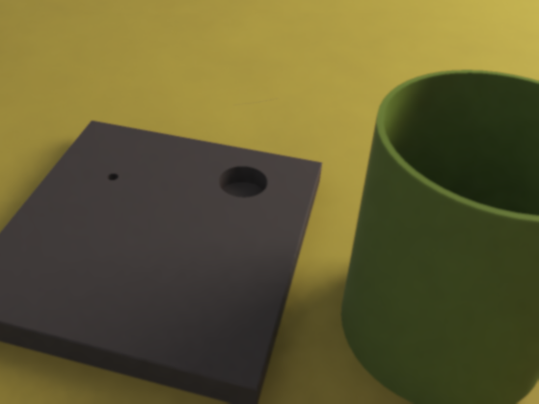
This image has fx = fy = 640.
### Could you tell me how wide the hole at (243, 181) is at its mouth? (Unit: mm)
22

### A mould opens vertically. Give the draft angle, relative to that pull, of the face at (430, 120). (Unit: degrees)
0

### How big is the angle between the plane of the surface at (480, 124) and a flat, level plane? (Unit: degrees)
90

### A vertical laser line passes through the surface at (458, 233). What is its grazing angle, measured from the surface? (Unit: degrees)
0

